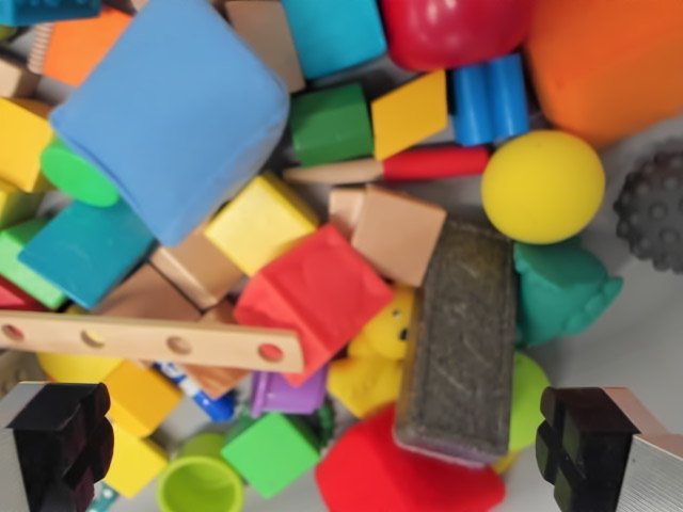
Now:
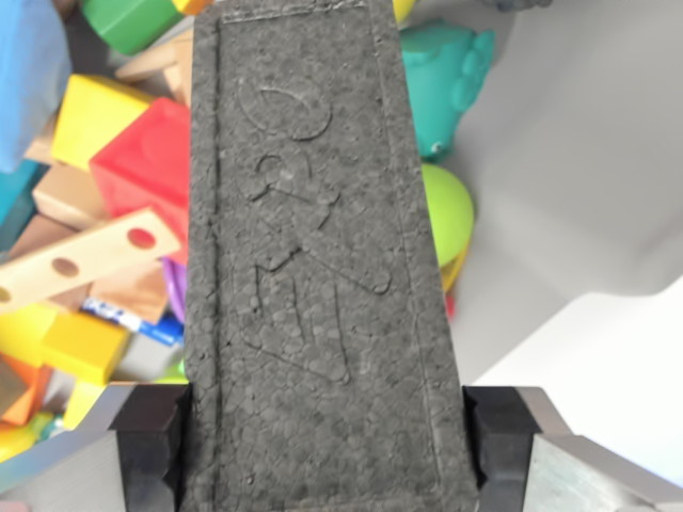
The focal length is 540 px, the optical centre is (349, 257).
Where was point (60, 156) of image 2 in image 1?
[213, 237]
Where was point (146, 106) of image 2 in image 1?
[313, 228]
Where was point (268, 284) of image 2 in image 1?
out of view
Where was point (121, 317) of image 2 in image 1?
[182, 380]
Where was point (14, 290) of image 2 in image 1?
[112, 342]
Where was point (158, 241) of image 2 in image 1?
[284, 360]
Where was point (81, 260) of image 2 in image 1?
[198, 346]
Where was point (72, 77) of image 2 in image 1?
[256, 178]
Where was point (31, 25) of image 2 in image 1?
[263, 144]
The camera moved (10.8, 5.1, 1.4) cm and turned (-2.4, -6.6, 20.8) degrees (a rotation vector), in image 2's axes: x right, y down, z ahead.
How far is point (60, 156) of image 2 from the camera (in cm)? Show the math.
Same point in image 1: (213, 237)
Lens distortion: small
Without the rotation = (213, 237) rotated by (2.4, 6.6, -20.8) degrees = (274, 253)
Parallax in x = 274 - 60 = 214 px
Pixels from centre = 274 - 349 = -75 px
Depth = (focal length * move right - pixels from centre * move ahead) / parallax = (540 * 10.8 - (-75) * 1.4) / 214 = (5832 - (-105)) / 214 = 5937 / 214 = 27.7 cm
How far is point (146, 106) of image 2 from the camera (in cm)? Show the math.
Same point in image 1: (313, 228)
Lens distortion: small
Without the rotation = (313, 228) rotated by (2.4, 6.6, -20.8) degrees = (362, 209)
Parallax in x = 362 - 146 = 216 px
Pixels from centre = 362 - 349 = 13 px
Depth = (focal length * move right - pixels from centre * move ahead) / parallax = (540 * 10.8 - 13 * 1.4) / 216 = (5832 - 18.2) / 216 = 5813.8 / 216 = 26.9 cm
